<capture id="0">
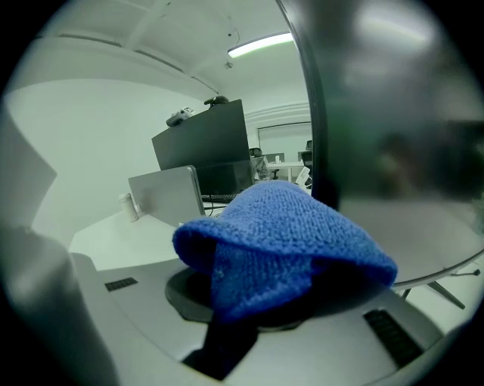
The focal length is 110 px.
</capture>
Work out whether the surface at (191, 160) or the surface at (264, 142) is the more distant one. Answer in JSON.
{"answer": "surface at (264, 142)"}
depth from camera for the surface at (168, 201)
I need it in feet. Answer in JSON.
{"answer_ft": 1.2}
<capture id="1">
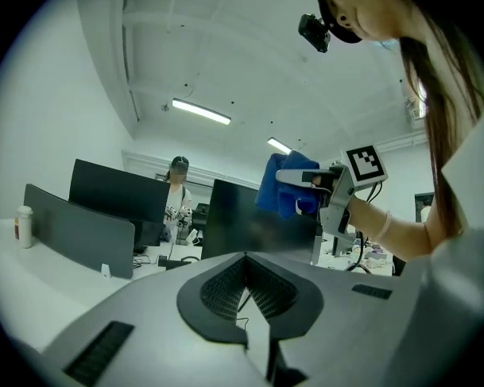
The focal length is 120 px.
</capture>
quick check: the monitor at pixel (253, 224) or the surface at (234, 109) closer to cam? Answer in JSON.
{"answer": "monitor at pixel (253, 224)"}
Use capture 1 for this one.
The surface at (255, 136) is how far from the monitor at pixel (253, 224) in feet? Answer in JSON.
{"answer_ft": 11.0}
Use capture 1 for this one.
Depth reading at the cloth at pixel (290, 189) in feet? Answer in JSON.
{"answer_ft": 0.7}
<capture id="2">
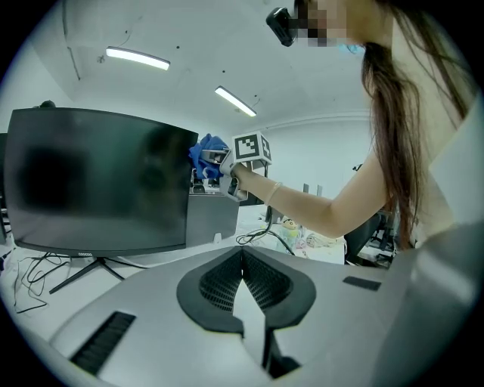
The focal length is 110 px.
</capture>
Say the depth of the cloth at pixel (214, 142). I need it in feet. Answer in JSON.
{"answer_ft": 1.0}
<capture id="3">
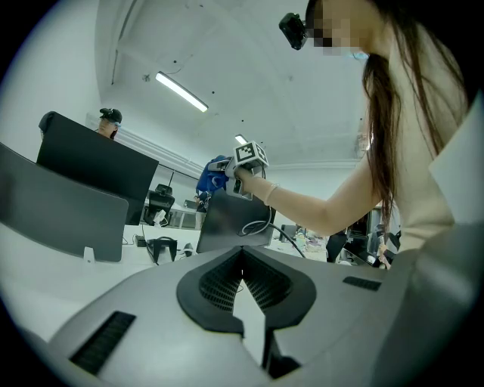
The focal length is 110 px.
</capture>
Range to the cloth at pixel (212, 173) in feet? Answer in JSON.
{"answer_ft": 1.2}
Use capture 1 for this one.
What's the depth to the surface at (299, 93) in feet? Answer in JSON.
{"answer_ft": 5.9}
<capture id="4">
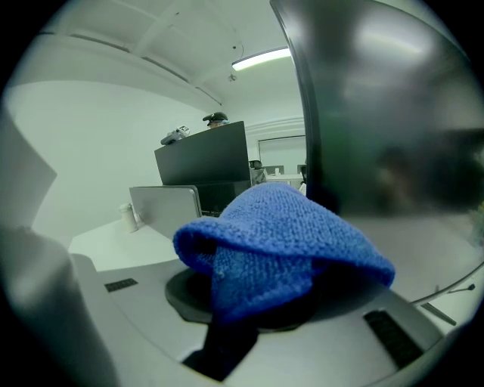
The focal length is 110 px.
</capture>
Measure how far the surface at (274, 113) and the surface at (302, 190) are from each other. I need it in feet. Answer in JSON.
{"answer_ft": 9.0}
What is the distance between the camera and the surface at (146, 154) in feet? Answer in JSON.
{"answer_ft": 4.2}
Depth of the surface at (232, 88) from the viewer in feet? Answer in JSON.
{"answer_ft": 8.1}
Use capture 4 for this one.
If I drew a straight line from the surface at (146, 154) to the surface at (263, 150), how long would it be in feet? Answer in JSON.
{"answer_ft": 9.3}
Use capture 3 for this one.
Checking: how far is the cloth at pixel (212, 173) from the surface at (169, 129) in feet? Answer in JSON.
{"answer_ft": 11.0}
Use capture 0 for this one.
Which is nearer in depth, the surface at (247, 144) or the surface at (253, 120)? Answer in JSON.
{"answer": "surface at (247, 144)"}
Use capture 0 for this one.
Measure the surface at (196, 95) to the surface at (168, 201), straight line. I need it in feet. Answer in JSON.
{"answer_ft": 10.3}
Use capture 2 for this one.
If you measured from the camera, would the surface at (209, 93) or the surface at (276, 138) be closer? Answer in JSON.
{"answer": "surface at (209, 93)"}
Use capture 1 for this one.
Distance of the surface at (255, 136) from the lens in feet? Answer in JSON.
{"answer_ft": 10.7}
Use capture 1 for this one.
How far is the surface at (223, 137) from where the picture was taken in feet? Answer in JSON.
{"answer_ft": 11.3}
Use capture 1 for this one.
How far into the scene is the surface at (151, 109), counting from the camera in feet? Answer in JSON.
{"answer_ft": 7.6}
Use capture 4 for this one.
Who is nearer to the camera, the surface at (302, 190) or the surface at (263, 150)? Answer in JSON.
{"answer": "surface at (302, 190)"}
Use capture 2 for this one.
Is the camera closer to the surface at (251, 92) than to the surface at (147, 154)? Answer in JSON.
{"answer": false}
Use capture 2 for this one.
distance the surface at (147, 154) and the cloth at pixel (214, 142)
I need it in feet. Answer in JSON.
{"answer_ft": 0.6}
